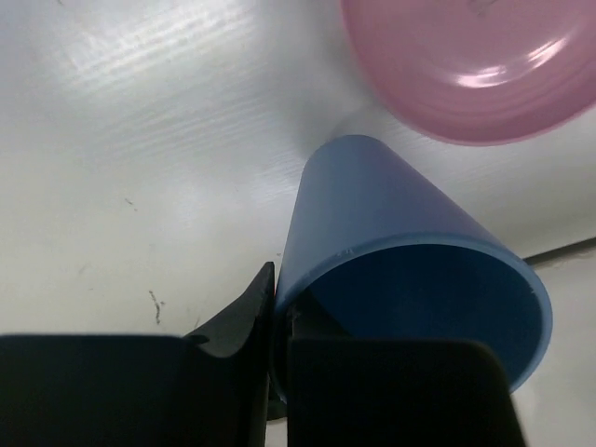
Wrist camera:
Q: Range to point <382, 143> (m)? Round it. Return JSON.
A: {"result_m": 0.24}
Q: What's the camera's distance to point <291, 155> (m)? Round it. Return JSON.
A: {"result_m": 0.26}
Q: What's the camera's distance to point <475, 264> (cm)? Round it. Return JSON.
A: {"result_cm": 15}
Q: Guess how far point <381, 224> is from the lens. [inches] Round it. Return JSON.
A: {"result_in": 4}
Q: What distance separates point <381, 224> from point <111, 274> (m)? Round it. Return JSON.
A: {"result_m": 0.28}
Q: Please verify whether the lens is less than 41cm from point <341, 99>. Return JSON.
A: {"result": true}
